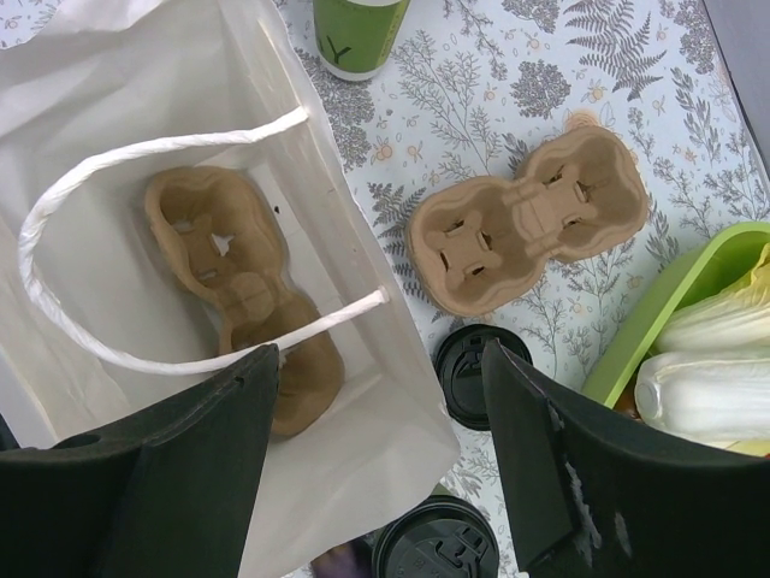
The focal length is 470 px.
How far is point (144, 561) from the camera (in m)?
0.071
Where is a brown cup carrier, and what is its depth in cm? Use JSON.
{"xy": [483, 240], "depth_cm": 42.7}
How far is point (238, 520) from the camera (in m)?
0.109
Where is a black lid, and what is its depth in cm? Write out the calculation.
Pixel: (445, 538)
Opposite edges: (379, 537), (493, 537)
Size in pixels = 493 − 379 = 114 px
True size ≈ 7.9 cm
Distance = focal length × true size ÷ size in pixels = 470 × 7.9 ÷ 114 = 32.6 cm
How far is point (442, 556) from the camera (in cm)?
32.2
